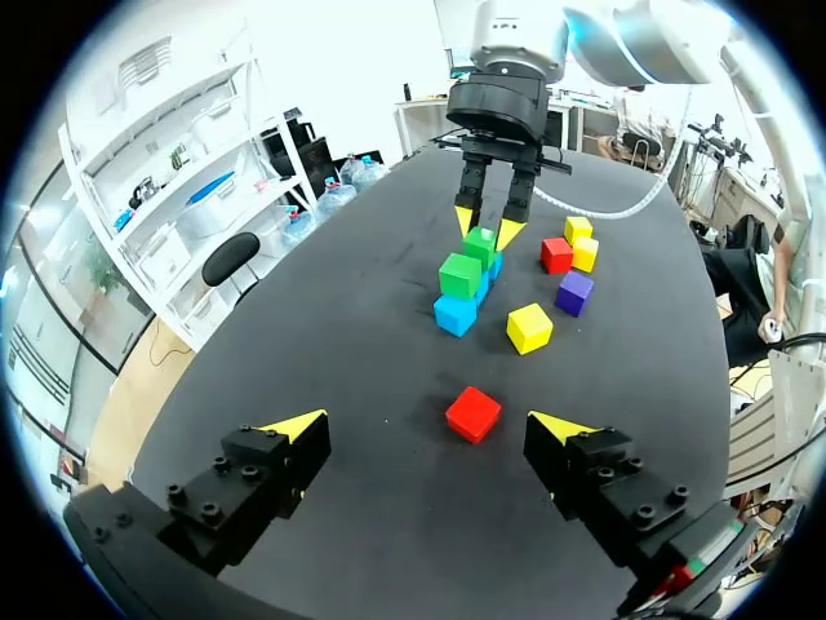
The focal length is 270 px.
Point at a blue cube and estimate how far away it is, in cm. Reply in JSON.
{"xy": [454, 313], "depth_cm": 24.5}
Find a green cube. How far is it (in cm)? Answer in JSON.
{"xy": [460, 271], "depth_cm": 23.7}
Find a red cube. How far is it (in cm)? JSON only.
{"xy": [474, 412], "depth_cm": 18.5}
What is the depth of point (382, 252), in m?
0.38
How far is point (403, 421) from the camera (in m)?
0.22
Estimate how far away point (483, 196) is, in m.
0.44
